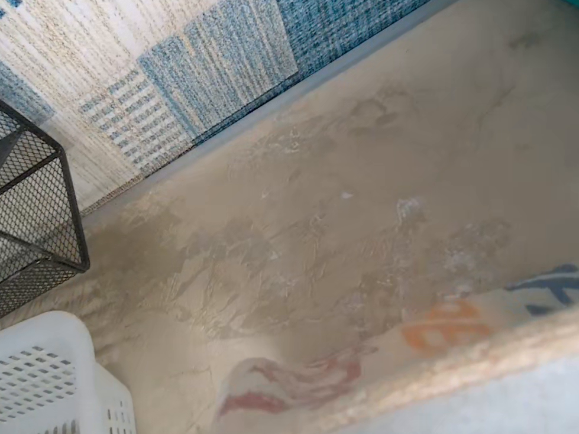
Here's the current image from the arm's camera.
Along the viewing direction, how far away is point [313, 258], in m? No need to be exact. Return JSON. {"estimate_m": 0.33}
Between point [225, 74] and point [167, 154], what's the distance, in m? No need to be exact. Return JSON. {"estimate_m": 0.10}
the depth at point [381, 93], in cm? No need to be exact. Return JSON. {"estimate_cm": 37}
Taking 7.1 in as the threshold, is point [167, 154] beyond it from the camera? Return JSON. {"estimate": true}
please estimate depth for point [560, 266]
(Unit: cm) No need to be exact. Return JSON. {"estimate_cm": 28}
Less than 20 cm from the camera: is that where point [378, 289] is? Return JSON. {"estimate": false}
